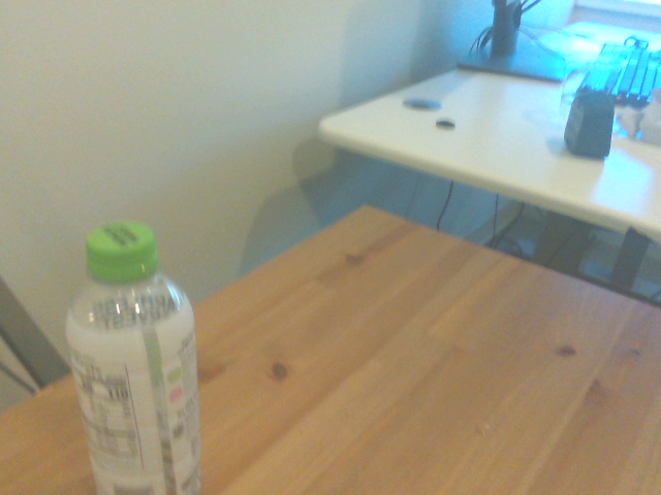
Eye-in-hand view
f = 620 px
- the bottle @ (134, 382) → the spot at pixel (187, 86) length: 0.60 m
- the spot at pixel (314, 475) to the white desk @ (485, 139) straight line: 0.65 m
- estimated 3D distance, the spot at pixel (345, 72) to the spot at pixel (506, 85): 0.33 m
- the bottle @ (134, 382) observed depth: 0.31 m
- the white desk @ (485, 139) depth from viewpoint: 0.93 m
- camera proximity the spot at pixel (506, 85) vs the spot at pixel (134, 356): The spot at pixel (134, 356)
